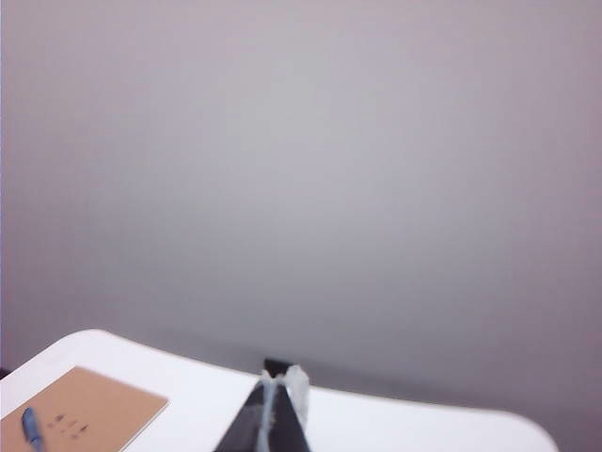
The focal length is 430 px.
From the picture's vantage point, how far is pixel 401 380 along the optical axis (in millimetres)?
923

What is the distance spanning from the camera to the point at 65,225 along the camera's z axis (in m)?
1.149

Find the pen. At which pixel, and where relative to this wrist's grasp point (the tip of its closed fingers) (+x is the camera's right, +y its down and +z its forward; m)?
[30,428], offset (-0.325, 0.210, 0.420)

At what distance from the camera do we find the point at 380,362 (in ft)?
3.038

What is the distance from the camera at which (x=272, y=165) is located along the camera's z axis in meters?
0.841

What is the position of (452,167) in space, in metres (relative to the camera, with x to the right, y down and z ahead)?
(0.243, -0.095, 0.712)

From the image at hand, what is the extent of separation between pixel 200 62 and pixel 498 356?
0.792m

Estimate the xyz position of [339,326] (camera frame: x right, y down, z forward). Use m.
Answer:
(0.071, 0.222, 0.933)

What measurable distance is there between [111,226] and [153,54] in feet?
1.499

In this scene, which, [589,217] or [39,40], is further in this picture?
[39,40]

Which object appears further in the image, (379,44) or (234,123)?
(234,123)

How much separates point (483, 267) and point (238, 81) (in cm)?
56.0

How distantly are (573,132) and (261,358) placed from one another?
0.810 meters

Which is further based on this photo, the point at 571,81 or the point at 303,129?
the point at 303,129

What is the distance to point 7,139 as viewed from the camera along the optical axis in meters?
1.103

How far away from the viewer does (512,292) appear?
2.481 feet

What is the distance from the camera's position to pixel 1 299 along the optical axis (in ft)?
4.607

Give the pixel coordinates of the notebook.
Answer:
(86, 414)

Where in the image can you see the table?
[395,425]

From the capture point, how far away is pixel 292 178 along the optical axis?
0.836 meters
